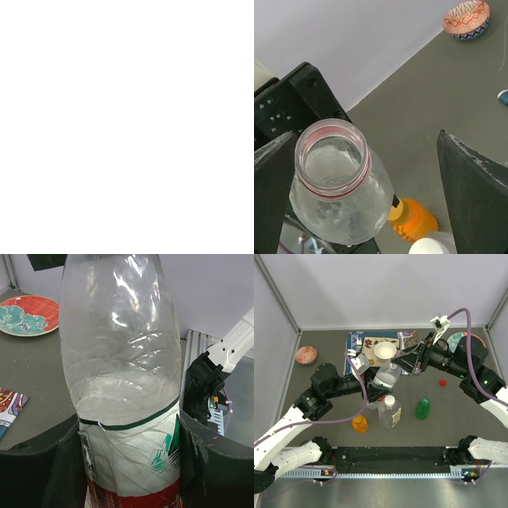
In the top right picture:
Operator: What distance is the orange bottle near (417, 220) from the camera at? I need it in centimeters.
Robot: 47.8cm
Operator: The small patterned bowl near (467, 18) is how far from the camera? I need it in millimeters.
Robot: 765mm
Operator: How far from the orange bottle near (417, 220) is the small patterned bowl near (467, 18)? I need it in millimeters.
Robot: 517mm
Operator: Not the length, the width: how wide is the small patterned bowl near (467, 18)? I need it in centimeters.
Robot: 11.4cm
